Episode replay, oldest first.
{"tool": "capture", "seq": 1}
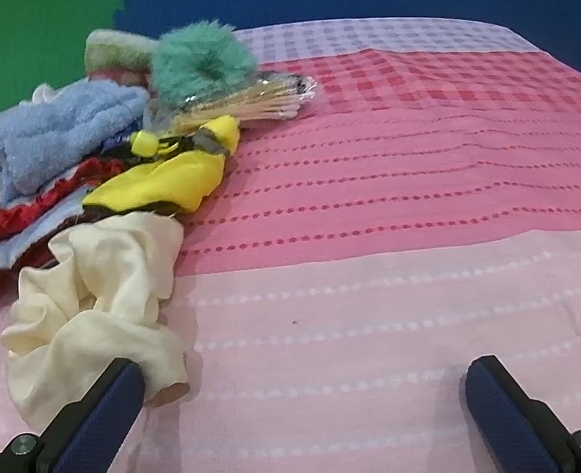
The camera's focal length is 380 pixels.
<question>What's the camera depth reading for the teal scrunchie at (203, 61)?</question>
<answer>26.6 cm or so.</answer>
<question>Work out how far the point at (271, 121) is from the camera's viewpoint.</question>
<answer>It's roughly 26.5 cm from the lens.</answer>
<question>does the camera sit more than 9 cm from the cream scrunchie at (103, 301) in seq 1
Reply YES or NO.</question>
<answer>YES</answer>
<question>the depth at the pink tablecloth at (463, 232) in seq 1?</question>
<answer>I'd say 16.0 cm.</answer>
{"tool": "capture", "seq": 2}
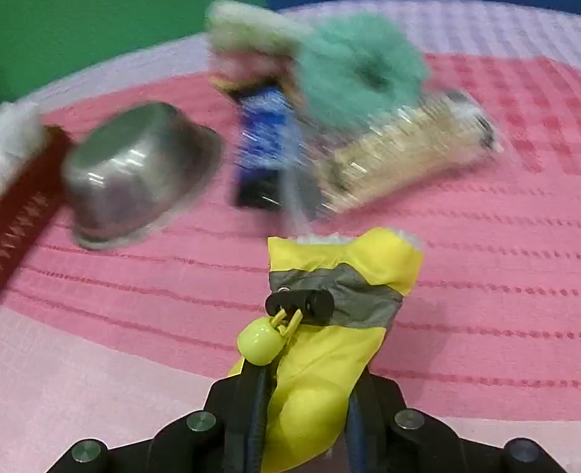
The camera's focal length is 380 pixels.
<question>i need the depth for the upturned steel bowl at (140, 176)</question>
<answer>Roughly 22.2 cm.</answer>
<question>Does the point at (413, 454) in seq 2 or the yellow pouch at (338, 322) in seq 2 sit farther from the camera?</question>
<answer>It's the yellow pouch at (338, 322) in seq 2.</answer>
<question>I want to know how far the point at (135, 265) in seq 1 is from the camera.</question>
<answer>The point at (135, 265) in seq 1 sits about 13.7 cm away.</answer>
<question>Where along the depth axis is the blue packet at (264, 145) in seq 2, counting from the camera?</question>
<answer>It's 20.5 cm away.</answer>
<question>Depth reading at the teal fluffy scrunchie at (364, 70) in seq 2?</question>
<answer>20.2 cm or so.</answer>
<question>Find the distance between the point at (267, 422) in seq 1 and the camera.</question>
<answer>I'd estimate 11.4 cm.</answer>
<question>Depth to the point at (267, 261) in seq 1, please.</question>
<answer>Somewhere near 16.9 cm.</answer>
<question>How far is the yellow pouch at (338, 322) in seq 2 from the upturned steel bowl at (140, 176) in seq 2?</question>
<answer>Approximately 16.8 cm.</answer>
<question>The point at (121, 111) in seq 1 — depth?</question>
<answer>23.7 cm.</answer>
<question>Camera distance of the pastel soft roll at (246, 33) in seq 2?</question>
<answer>Roughly 22.3 cm.</answer>
